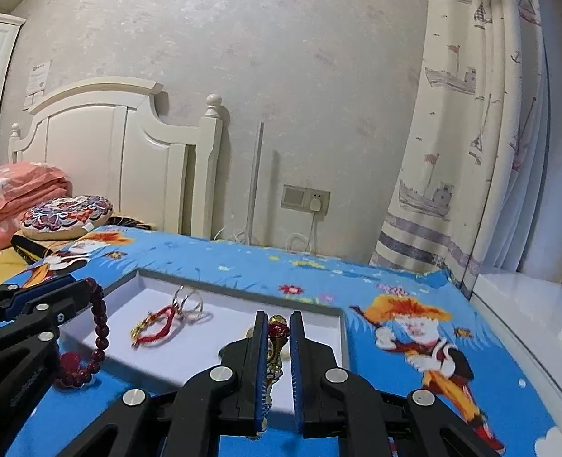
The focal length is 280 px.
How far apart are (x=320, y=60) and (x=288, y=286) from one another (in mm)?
886

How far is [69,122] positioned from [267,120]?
101.8 centimetres

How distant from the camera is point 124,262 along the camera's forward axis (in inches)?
17.20

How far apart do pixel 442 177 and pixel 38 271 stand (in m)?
0.928

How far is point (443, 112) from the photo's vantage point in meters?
0.631

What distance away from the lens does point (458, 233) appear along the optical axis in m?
0.560

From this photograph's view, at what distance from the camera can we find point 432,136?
25.85 inches

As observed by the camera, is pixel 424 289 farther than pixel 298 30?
No

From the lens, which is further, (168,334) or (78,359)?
(168,334)

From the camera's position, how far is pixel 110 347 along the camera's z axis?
0.237 m

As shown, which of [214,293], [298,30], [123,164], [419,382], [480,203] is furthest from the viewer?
[123,164]

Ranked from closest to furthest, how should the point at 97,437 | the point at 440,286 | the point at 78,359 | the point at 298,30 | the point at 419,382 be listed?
the point at 97,437
the point at 78,359
the point at 419,382
the point at 440,286
the point at 298,30

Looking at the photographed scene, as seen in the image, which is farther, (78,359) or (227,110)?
(227,110)

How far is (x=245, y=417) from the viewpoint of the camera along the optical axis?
0.057 metres

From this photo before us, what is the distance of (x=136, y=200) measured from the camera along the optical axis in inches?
42.96

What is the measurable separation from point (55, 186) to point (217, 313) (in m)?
1.258

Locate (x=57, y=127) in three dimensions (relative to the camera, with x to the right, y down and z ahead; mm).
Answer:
(-1168, -568, 1049)

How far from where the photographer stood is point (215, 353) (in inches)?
10.48

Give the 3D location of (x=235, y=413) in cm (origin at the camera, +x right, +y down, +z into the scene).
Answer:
(-1.2, 4.6, 5.9)

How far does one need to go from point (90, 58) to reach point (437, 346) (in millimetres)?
1756

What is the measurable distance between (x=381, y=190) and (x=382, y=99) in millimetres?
352

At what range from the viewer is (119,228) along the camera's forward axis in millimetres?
600

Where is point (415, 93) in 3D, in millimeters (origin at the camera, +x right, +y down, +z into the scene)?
(511, -529, 897)
